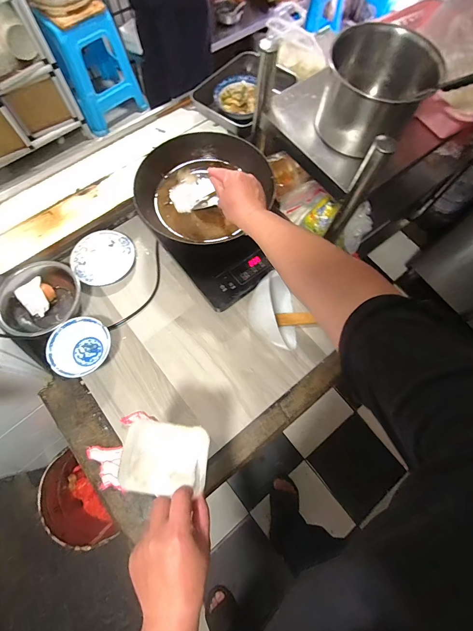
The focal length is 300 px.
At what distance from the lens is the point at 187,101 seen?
84.5cm

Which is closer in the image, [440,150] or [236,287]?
[236,287]

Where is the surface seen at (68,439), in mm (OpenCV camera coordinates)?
(-353, 260, 638)

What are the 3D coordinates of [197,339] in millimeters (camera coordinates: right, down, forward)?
(-91, 56, 699)

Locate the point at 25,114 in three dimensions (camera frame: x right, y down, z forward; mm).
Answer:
(-996, -946, 1431)

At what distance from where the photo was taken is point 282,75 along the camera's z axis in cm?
82.8

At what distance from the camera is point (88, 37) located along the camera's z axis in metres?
1.418

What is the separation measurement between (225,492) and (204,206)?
1072mm

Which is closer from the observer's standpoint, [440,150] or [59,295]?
[59,295]

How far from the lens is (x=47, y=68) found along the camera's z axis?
135.6 cm

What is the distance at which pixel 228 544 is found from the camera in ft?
3.776

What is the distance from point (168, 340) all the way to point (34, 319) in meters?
0.313

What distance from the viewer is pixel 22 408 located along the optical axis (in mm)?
921

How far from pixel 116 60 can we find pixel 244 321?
173.2 cm

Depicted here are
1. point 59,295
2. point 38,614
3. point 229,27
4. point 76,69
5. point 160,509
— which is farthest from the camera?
point 229,27

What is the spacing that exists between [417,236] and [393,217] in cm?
27.0

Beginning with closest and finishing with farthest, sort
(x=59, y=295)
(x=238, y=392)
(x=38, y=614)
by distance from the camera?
1. (x=238, y=392)
2. (x=59, y=295)
3. (x=38, y=614)

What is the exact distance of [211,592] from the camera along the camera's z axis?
107.8 cm

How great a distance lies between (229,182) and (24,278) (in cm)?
52.6

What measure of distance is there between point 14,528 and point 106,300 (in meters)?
1.007

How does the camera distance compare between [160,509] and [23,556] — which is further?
[23,556]

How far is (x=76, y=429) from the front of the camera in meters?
0.640

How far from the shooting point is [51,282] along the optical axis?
2.361ft
